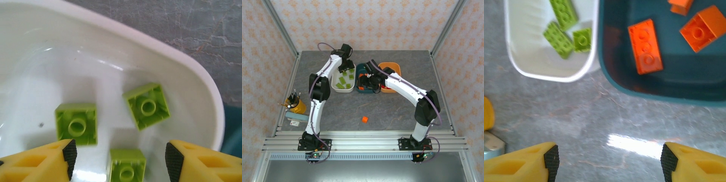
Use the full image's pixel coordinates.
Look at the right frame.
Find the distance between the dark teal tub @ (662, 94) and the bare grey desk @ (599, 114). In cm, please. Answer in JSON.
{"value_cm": 13.5}
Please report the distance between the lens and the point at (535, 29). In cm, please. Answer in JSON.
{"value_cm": 28.8}
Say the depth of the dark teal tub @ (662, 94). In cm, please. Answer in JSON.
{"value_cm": 16.4}
